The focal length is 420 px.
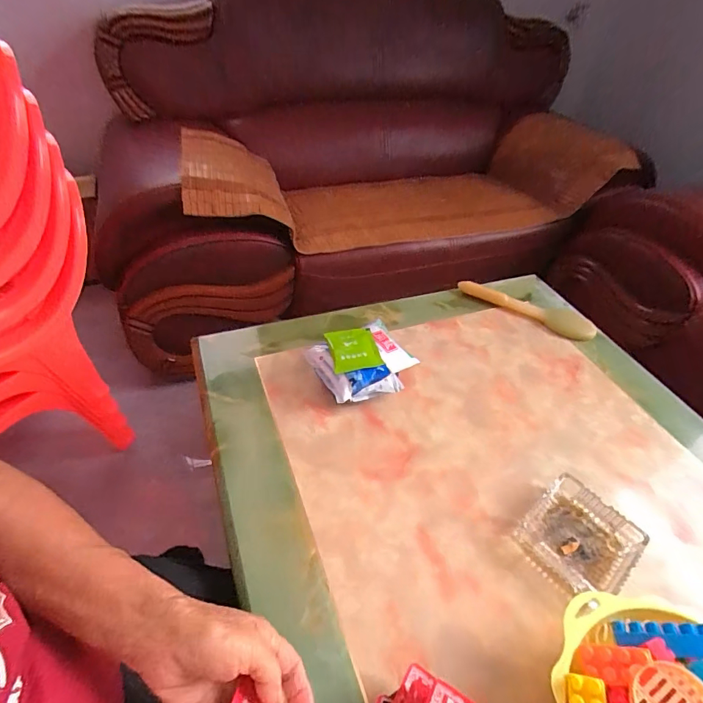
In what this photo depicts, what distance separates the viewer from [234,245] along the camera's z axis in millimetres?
1079

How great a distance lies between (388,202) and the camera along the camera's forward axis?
148.3 cm

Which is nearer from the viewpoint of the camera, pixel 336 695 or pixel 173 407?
pixel 336 695

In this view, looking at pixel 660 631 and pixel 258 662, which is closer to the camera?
pixel 258 662

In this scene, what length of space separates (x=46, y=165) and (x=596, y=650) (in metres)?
1.04

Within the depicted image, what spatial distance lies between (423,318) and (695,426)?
0.50 metres

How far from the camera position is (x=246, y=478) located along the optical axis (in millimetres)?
589

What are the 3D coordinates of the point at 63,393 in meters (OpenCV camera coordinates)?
(-0.624, 0.090, 0.917)

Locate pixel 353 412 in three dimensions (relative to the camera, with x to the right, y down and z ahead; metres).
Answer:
(0.002, 0.098, 0.678)

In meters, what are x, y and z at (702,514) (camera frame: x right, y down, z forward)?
(0.495, 0.230, 0.599)

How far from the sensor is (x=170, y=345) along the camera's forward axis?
1232 millimetres

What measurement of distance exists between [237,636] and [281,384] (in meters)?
0.43

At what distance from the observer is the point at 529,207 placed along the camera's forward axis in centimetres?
150.0

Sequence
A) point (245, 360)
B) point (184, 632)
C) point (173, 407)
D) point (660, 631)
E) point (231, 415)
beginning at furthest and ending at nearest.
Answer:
point (173, 407) > point (245, 360) > point (231, 415) > point (660, 631) > point (184, 632)

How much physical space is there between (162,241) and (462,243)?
0.88 meters

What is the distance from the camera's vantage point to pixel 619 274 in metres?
1.39

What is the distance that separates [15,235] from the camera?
2.691 feet

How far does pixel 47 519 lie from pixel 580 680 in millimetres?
473

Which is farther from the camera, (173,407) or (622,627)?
(173,407)

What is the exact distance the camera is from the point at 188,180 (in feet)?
3.48

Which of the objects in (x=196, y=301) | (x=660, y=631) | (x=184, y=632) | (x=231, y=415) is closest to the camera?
(x=184, y=632)

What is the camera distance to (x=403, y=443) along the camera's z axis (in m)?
0.65

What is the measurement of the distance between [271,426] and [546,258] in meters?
1.18
